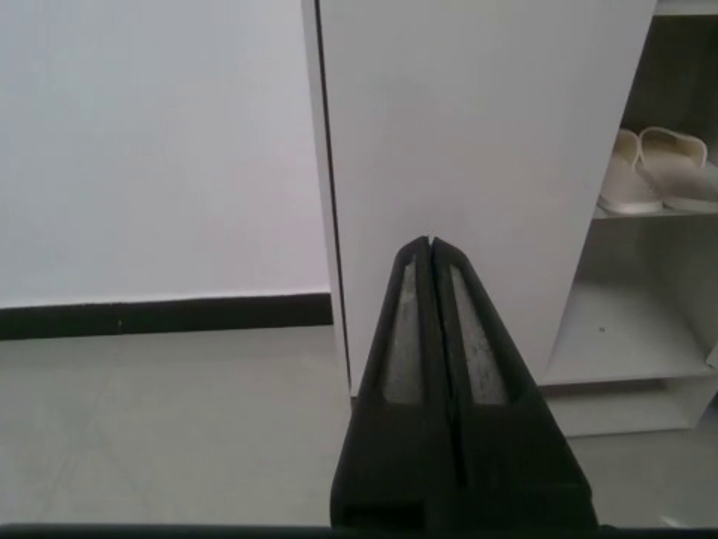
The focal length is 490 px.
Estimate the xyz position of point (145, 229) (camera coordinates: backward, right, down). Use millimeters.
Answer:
(-729, -306, -57)

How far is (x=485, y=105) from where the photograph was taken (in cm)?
36.2

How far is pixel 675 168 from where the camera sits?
21.16 inches

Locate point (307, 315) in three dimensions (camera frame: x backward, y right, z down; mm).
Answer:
(-822, -85, 76)

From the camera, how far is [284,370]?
77.5 cm

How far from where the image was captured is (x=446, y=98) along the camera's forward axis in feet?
1.17

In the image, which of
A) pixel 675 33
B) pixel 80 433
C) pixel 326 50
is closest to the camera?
pixel 326 50

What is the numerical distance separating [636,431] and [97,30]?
33.42 inches

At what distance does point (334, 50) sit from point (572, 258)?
288mm

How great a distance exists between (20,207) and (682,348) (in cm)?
90.5

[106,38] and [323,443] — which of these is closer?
[106,38]

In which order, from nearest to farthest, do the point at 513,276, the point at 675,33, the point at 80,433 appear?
the point at 513,276
the point at 675,33
the point at 80,433

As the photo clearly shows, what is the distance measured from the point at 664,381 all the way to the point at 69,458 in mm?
839

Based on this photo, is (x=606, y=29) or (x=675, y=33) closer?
(x=606, y=29)

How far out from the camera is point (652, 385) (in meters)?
0.69

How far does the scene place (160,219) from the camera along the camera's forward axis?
2.360 ft

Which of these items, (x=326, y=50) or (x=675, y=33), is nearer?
(x=326, y=50)

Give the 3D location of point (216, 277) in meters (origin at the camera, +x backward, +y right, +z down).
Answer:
(-0.782, -0.221, 0.013)

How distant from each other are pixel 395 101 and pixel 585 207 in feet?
0.65

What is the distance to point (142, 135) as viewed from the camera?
25.33 inches

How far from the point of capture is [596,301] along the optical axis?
67.5cm

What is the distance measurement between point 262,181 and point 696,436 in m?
0.71

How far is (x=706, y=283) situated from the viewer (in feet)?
1.96
